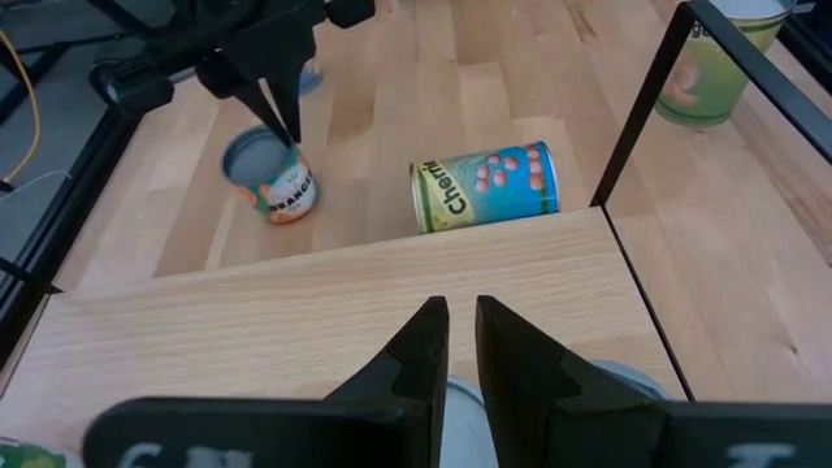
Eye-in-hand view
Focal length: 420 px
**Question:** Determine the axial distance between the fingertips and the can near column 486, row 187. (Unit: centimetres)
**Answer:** 18.6

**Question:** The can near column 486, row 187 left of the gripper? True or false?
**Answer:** false

